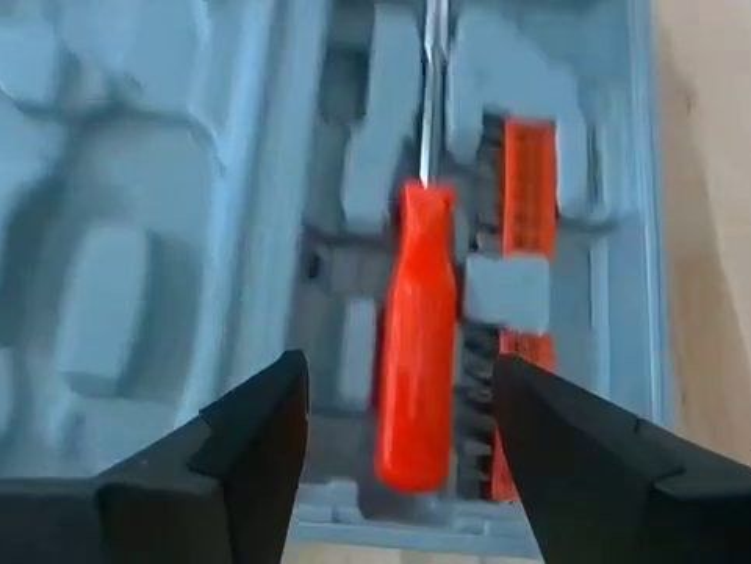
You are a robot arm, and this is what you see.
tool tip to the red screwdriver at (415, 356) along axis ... 3.3 cm
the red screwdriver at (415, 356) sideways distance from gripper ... 0.8 cm right
